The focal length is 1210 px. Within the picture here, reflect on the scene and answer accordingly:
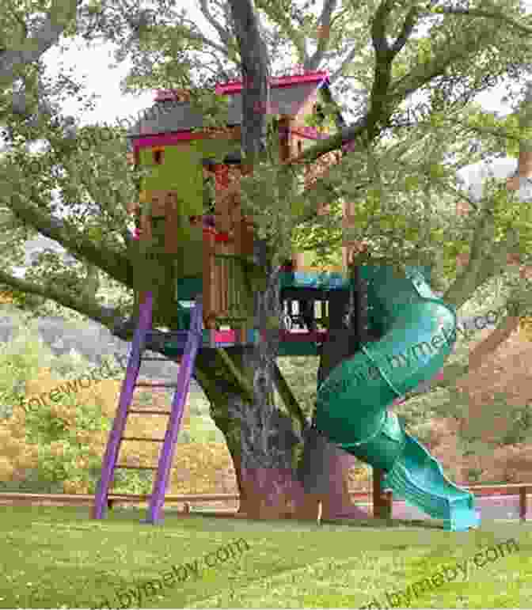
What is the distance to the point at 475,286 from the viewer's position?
17.4m

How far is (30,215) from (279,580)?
6.94 metres

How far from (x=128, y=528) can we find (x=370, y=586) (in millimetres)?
3663

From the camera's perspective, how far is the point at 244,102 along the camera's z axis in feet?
48.1

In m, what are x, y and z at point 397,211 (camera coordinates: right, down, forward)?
(1.59, -1.14, 14.70)

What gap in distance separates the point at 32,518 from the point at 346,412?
397 centimetres

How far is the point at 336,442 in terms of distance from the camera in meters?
15.0

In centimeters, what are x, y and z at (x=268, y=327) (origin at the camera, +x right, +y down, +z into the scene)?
(4, 29, 1531)

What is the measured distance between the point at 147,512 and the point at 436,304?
4779 millimetres

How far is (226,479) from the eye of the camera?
30.8 meters

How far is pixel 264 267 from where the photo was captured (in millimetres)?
14859

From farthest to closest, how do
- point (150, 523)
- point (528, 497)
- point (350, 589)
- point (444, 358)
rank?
point (528, 497)
point (444, 358)
point (150, 523)
point (350, 589)

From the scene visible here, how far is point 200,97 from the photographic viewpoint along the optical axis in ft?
49.0

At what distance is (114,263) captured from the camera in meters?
15.5

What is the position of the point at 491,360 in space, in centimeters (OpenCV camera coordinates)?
(572, 141, 3067)

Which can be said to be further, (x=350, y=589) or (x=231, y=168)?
(x=231, y=168)

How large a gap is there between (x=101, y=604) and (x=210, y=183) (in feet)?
21.6

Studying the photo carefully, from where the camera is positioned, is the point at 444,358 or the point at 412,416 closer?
the point at 444,358

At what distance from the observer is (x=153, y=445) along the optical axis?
30281mm

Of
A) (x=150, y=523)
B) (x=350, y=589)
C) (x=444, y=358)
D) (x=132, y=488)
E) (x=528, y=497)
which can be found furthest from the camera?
(x=132, y=488)

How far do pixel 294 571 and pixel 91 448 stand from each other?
19669 mm

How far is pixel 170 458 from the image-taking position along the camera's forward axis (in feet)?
43.9

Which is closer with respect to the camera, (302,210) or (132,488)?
(302,210)
